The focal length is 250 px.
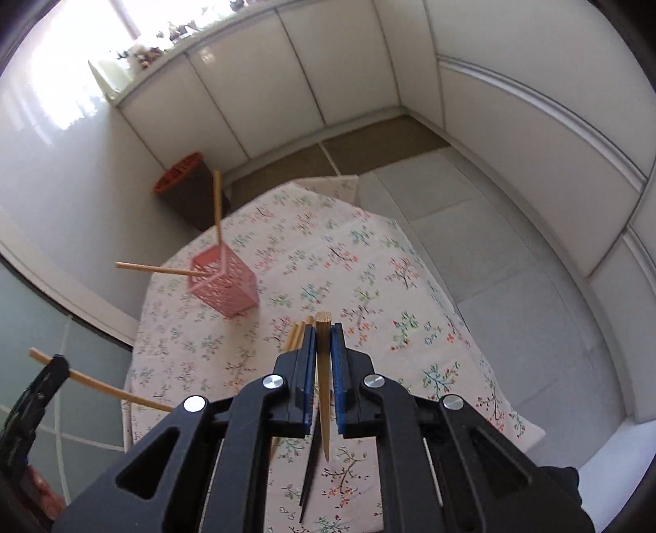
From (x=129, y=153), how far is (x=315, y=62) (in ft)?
2.922

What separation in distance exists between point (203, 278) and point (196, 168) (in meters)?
0.711

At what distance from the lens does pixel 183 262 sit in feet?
1.772

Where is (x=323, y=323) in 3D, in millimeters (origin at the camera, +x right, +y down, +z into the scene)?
(-2, 28, 120)

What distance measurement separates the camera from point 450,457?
5.0 cm

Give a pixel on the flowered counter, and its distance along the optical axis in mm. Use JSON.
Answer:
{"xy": [369, 263], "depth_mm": 387}

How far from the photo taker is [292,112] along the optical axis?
3.276 feet

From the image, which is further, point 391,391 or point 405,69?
point 405,69

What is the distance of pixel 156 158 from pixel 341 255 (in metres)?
1.137

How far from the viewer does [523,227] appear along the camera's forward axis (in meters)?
0.601

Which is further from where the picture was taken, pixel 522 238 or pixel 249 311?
pixel 522 238

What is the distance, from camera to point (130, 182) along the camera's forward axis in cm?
75.1

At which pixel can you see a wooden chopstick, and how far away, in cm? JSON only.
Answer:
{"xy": [323, 382], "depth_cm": 12.9}

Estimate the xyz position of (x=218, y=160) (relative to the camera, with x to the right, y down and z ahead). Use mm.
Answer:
(-537, -525, 1084)

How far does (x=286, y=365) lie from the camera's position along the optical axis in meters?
0.093

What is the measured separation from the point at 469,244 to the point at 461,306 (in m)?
0.195

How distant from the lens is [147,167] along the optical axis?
882 millimetres

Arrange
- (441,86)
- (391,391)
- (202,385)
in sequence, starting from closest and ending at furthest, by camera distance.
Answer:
(391,391), (202,385), (441,86)

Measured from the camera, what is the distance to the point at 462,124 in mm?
683
